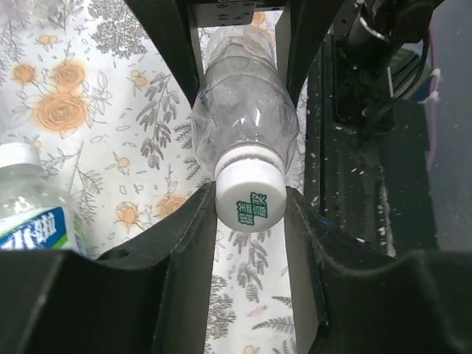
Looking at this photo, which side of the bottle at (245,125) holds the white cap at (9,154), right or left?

left

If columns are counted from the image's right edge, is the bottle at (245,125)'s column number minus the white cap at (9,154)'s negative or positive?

negative

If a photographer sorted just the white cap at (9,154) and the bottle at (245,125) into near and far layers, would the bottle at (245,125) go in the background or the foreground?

the foreground

